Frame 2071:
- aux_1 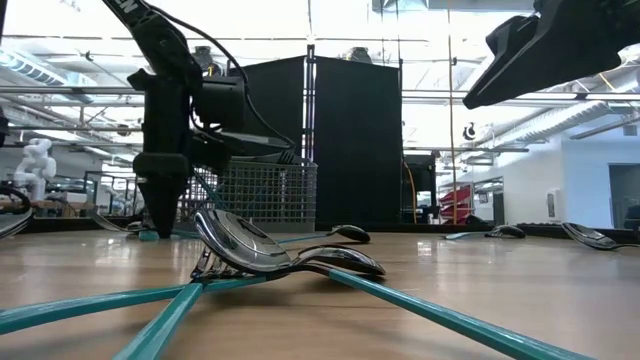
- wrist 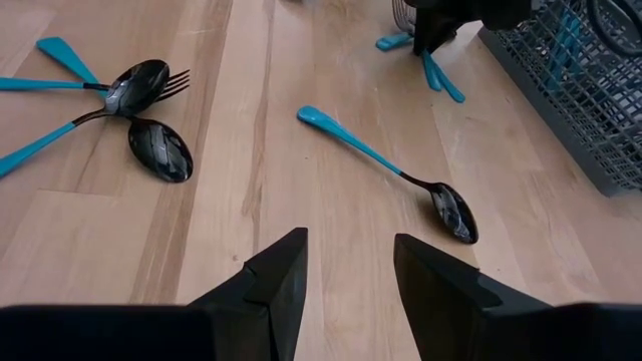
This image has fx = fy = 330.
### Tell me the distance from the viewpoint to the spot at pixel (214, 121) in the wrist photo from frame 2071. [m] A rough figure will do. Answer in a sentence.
The spot at pixel (214, 121) in the wrist photo from frame 2071 lies at roughly 0.27 meters from the camera.

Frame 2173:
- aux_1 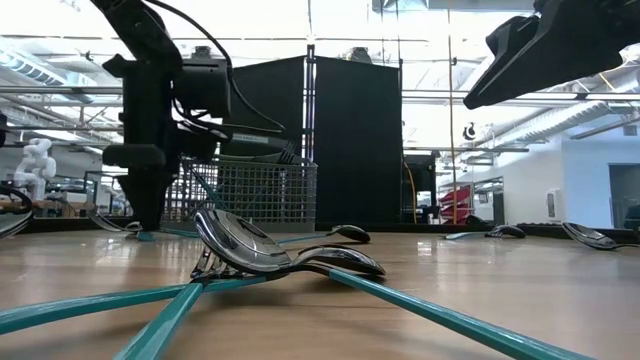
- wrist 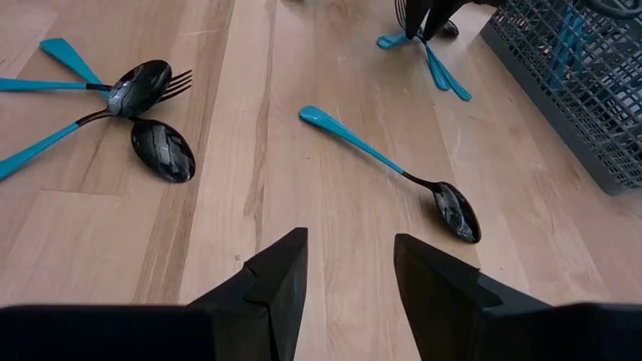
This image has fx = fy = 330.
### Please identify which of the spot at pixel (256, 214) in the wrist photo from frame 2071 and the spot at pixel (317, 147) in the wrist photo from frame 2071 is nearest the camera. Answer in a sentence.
For the spot at pixel (256, 214) in the wrist photo from frame 2071 versus the spot at pixel (317, 147) in the wrist photo from frame 2071, closer to the camera is the spot at pixel (256, 214) in the wrist photo from frame 2071.

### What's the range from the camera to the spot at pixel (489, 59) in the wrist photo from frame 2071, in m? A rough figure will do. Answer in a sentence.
The spot at pixel (489, 59) in the wrist photo from frame 2071 lies at roughly 0.48 meters from the camera.

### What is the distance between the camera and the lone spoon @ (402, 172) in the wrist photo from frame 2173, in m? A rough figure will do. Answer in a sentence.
The lone spoon @ (402, 172) in the wrist photo from frame 2173 lies at roughly 0.29 meters from the camera.

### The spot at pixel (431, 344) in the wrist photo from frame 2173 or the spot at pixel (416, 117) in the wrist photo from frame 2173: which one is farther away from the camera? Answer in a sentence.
Out of the spot at pixel (431, 344) in the wrist photo from frame 2173 and the spot at pixel (416, 117) in the wrist photo from frame 2173, the one further from the camera is the spot at pixel (416, 117) in the wrist photo from frame 2173.

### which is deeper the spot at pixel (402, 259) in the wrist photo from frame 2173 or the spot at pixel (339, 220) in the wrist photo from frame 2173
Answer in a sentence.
Of the spot at pixel (402, 259) in the wrist photo from frame 2173 and the spot at pixel (339, 220) in the wrist photo from frame 2173, the one sitting further away is the spot at pixel (339, 220) in the wrist photo from frame 2173.

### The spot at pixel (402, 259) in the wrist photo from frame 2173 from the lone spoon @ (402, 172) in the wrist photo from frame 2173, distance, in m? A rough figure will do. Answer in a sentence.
The estimated distance from the lone spoon @ (402, 172) in the wrist photo from frame 2173 to the spot at pixel (402, 259) in the wrist photo from frame 2173 is 0.21 meters.

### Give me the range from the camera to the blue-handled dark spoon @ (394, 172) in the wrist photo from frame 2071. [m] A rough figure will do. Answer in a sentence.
The blue-handled dark spoon @ (394, 172) in the wrist photo from frame 2071 appears at a camera distance of 0.29 meters.

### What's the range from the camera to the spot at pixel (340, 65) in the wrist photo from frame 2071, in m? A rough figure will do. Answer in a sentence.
In camera coordinates, the spot at pixel (340, 65) in the wrist photo from frame 2071 has a depth of 0.36 meters.

